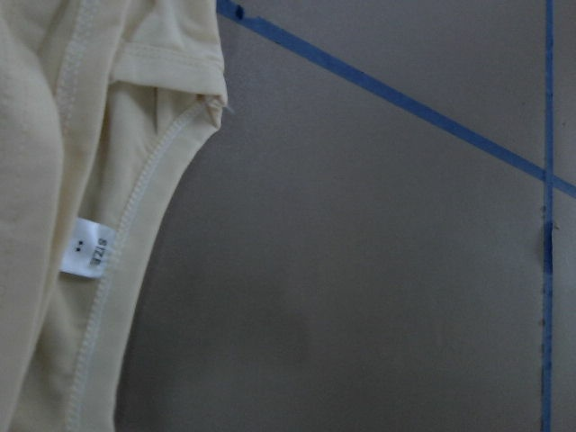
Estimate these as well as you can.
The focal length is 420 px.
Operator: Figure out the length of the label. Give it in metres. Round it. Answer in a sentence.
Robot: Measured along its longest side, the label is about 0.02m.
